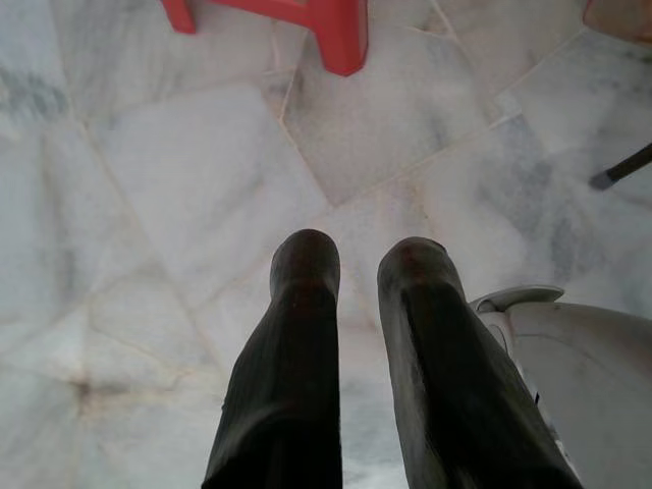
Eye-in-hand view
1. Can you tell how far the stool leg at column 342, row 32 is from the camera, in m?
It's 0.569 metres away.
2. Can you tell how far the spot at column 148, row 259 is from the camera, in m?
It's 0.697 metres away.
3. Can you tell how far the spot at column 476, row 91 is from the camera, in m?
It's 0.667 metres away.
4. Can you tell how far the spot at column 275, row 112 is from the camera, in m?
It's 0.689 metres away.
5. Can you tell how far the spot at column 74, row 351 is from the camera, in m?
It's 0.702 metres away.
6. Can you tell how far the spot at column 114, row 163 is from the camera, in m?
It's 0.710 metres away.
